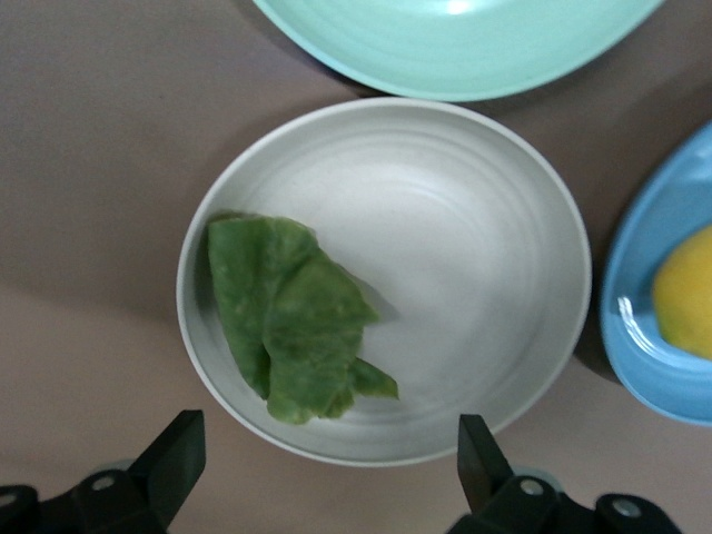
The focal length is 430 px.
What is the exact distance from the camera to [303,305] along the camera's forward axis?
19.8 cm

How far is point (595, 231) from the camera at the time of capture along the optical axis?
0.220 metres

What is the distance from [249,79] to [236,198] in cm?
5.1

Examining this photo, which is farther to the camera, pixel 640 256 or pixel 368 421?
pixel 368 421

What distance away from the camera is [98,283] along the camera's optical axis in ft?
0.711

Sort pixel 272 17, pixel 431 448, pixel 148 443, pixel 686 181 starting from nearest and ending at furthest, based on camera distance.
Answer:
pixel 272 17, pixel 686 181, pixel 431 448, pixel 148 443

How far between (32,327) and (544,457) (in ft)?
1.030

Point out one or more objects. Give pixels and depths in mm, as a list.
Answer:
- lettuce (292, 320): 199 mm
- beige plate (478, 278): 223 mm

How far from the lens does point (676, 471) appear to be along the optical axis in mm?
296

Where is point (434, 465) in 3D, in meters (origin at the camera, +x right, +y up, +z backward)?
(0.049, -0.126, -0.280)

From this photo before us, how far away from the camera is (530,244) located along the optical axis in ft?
0.685

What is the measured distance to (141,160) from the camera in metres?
0.194

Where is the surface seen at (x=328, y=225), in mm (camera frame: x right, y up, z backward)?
(-15, 22, -207)

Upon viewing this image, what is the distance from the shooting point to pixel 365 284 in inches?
8.72

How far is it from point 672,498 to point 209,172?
376 millimetres

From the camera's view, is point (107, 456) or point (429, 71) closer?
point (429, 71)

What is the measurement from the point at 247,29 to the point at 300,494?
0.270 metres

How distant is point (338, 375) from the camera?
0.709 feet
